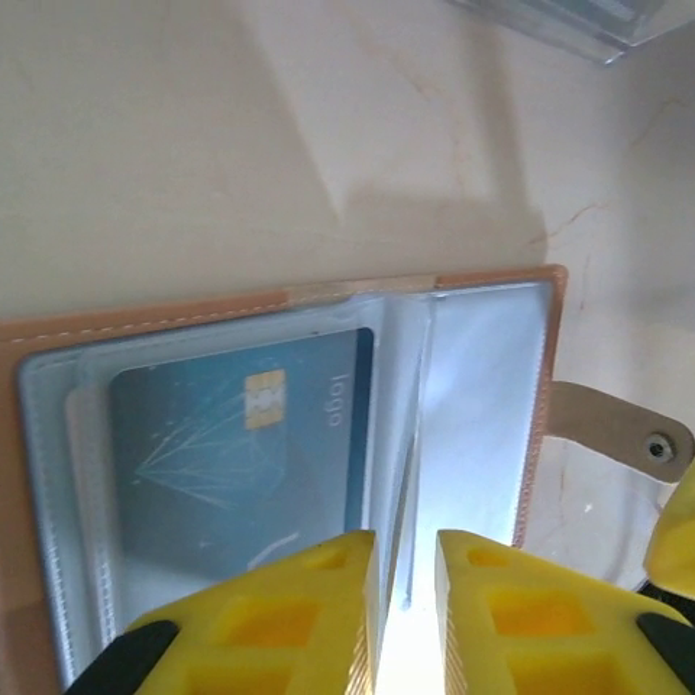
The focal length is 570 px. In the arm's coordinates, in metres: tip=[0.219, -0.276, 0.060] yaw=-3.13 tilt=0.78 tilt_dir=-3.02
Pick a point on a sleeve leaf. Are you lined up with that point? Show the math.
Sleeve leaf: at (411, 420)
Going straight down, the gripper lands at: (289, 476)
Gap right in the image ~ 0.034 m
Gap up in the image ~ 0.000 m
Image right, in the arm's axes = (cos(yaw), sin(yaw)) = (cos(-3.13), sin(-3.13)) = (-1.000, -0.012)
Image up, in the arm's axes = (-sin(yaw), cos(yaw)) = (0.012, -1.000)
Move = gap right * image right + gap up * image up = 0.034 * (-1.000, -0.012) + 0.000 * (0.012, -1.000) = (-0.034, 0.000) m
Target = tip + move = (0.219, -0.276) + (-0.034, 0.000) = (0.185, -0.276) m
Length of the move = sqrt((-0.034)**2 + 0.000**2) = 0.034 m
Lined up (within 0.02 m)? 0.034 >= 0.02, so no
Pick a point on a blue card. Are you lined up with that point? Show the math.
Blue card: at (238, 449)
Going straight down, the gripper lands at: (289, 476)
Gap right in the image ~ -0.010 m
Gap up in the image ~ 0.011 m
Image right, in the arm's axes = (cos(yaw), sin(yaw)) = (cos(-3.13), sin(-3.13)) = (-1.000, -0.012)
Image up, in the arm's axes = (-sin(yaw), cos(yaw)) = (0.012, -1.000)
Move = gap right * image right + gap up * image up = -0.010 * (-1.000, -0.012) + 0.011 * (0.012, -1.000) = (0.010, -0.011) m
Target = tip + move = (0.219, -0.276) + (0.010, -0.011) = (0.229, -0.287) m
Length of the move = sqrt(0.010**2 + (-0.011)**2) = 0.015 m
Lined up (within 0.02 m)? 0.015 < 0.02, so yes
